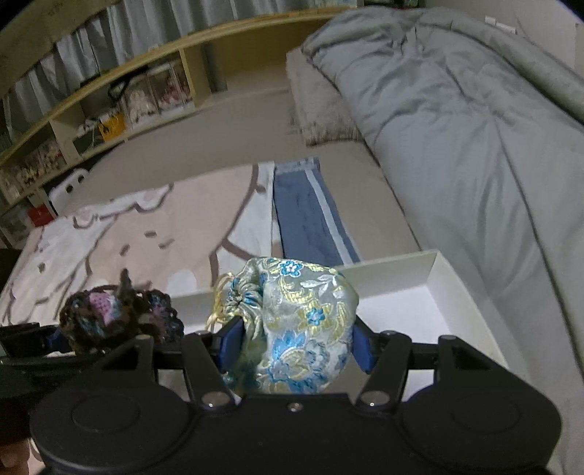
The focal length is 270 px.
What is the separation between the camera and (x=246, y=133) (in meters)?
0.673

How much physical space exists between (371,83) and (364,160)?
15.7cm

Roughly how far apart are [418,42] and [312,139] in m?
0.364

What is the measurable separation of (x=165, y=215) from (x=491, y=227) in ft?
1.560

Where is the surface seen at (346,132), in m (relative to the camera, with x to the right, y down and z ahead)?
(0.111, -0.271, 0.565)

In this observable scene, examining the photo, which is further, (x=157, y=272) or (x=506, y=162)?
(x=157, y=272)

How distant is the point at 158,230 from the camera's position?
40.7 centimetres

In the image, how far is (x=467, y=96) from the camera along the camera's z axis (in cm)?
33.3

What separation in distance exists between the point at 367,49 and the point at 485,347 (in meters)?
0.577

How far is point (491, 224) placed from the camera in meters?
0.226

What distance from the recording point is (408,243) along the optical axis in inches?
13.30

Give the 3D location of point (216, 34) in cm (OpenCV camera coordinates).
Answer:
(-27.2, -73.5, 66.1)

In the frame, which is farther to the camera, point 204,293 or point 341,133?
point 341,133

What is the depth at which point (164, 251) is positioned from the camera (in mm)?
369

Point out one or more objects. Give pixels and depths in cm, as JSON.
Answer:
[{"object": "grey duvet", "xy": [475, 146], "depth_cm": 27.2}, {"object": "white box", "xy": [438, 303], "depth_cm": 25.2}, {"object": "silver brocade drawstring pouch", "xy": [296, 325], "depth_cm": 12.4}]

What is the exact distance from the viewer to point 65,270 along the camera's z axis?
0.380m

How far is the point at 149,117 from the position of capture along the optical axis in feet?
2.993

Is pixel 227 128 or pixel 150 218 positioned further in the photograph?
pixel 227 128
